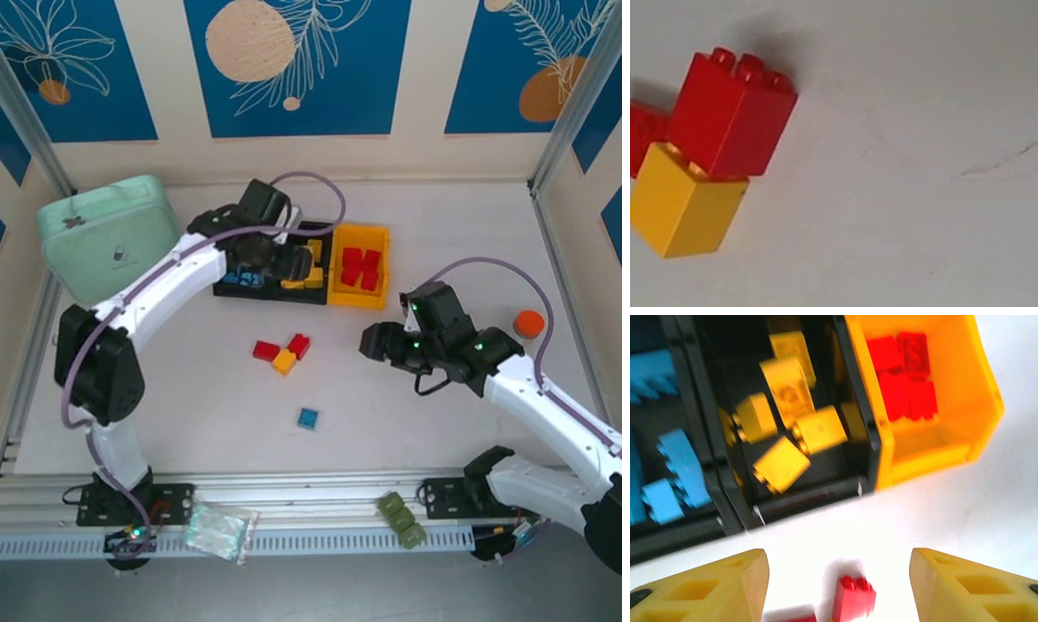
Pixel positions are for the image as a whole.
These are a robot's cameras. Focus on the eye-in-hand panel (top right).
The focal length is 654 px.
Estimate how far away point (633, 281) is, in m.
0.331
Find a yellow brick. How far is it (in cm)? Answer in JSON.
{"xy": [687, 200], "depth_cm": 26.0}
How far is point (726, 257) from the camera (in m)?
0.293
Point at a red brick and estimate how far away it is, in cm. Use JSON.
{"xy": [731, 111], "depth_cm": 24.4}
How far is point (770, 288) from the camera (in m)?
0.279
